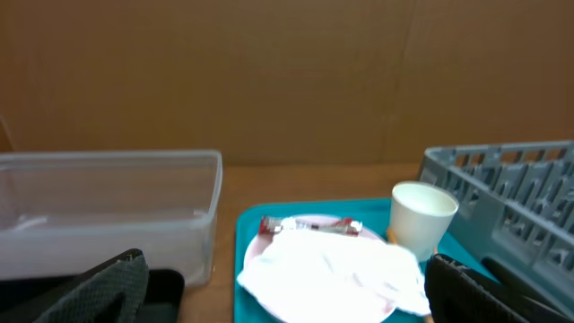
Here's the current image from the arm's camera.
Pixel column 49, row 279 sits 280 millimeters from the camera.
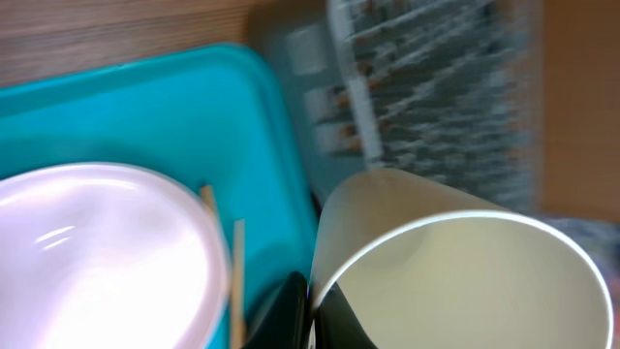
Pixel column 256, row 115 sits 289 millimeters from the camera.
